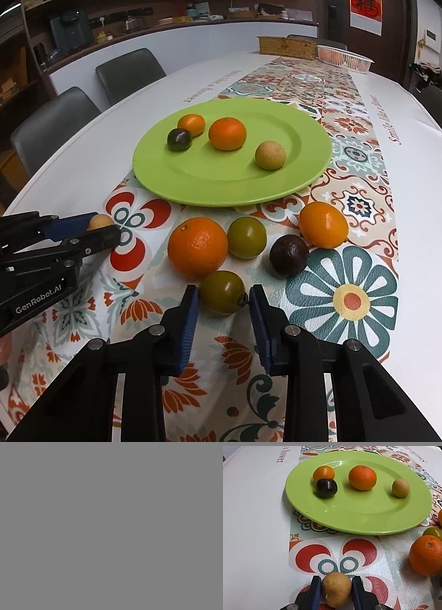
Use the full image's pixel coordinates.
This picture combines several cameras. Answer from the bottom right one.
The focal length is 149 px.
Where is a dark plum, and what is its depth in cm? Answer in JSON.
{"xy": [326, 488], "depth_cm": 17.7}
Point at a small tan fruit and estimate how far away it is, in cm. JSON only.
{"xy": [336, 589], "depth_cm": 10.5}
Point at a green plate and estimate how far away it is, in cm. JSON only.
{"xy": [362, 520], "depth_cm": 15.4}
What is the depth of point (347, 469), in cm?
24.0
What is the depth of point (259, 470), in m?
0.266
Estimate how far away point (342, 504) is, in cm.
18.5
